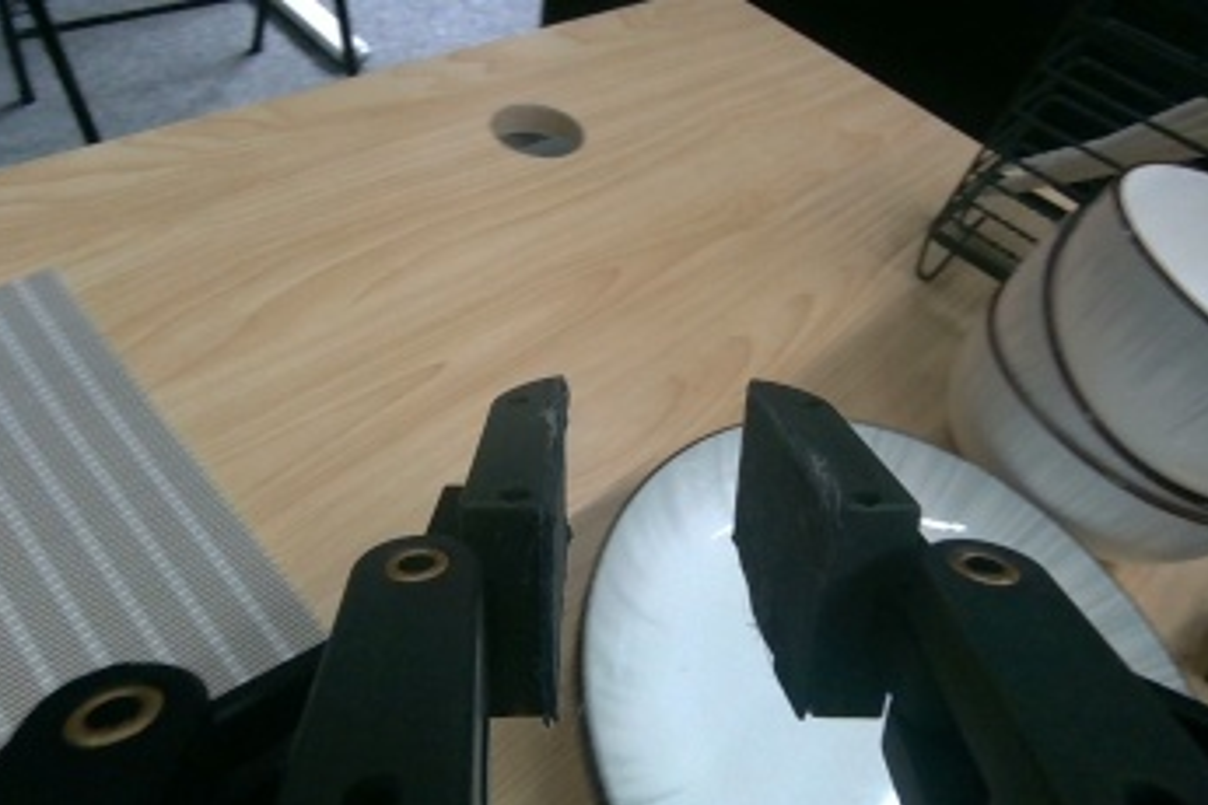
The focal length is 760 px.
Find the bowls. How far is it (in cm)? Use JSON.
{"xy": [1174, 351], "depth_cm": 19.6}
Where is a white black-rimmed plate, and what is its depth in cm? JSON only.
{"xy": [684, 698], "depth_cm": 21.3}
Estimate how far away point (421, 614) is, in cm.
6.6
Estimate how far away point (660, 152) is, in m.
0.411
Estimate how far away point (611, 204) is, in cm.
37.4
